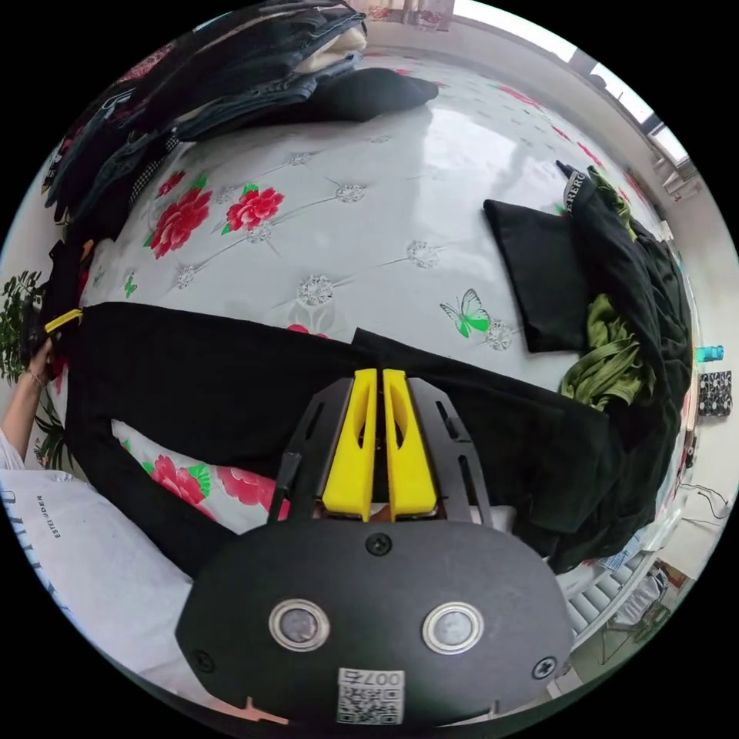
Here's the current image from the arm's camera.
[request] Determine whether the spot at pixel column 373, row 282 is located at a distance greater than 0.5 meters from the camera.
[reply] No
[request] How far away from the viewer does the spot at pixel column 222, row 345 sit? In meters, please.
[reply] About 0.218 meters
[request] From where this photo was taken, how far away is the spot at pixel column 288, row 220? In meters, please.
[reply] About 0.232 meters
